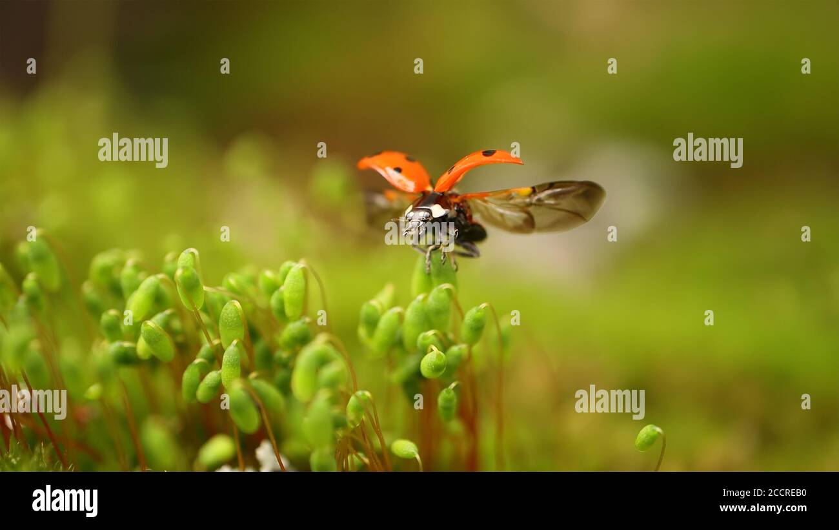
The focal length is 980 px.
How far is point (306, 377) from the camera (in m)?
0.054
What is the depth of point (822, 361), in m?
0.089
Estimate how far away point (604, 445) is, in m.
0.080
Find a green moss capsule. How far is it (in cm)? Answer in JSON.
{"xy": [310, 368], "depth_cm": 5.4}
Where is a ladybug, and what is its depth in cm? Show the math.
Pixel: (470, 204)
Edge pixels: (368, 195), (596, 210)
Size in the image = √((596 − 368)² + (210 − 195)²) = 228 px
Physical size ≈ 1.5 cm
Depth = focal length × physical size ÷ size in the image = 980 × 1.5 ÷ 228 = 6.4 cm
